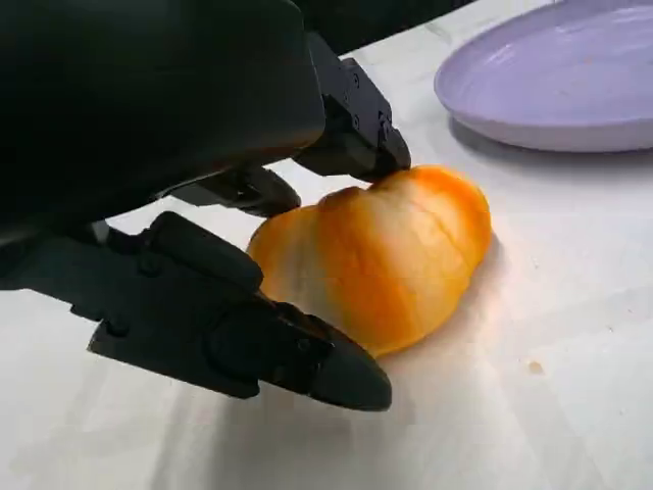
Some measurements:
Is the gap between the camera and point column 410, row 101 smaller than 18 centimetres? No
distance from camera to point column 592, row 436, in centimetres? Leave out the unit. 11.1
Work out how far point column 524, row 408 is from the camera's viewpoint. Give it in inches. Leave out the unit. 4.8
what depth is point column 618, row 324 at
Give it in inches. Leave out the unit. 5.2
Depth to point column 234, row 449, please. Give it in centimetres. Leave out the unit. 14.6
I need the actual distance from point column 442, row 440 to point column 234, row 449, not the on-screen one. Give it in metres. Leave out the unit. 0.075
